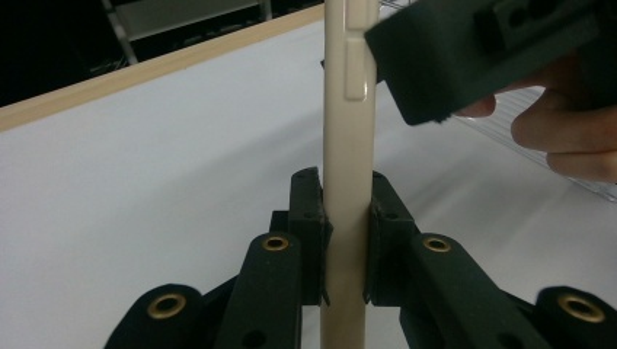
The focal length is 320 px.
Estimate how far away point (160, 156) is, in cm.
25.8
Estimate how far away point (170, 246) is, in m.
0.201
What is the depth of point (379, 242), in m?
0.076
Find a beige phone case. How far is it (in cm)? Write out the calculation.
Pixel: (349, 146)
Edges: (323, 173), (371, 174)
Apparent size = √((371 - 323)² + (174 - 173)²) = 48 px
Physical size ≈ 1.2 cm
Depth = focal length × physical size / apparent size = 320 × 1.2 / 48 = 8.0 cm
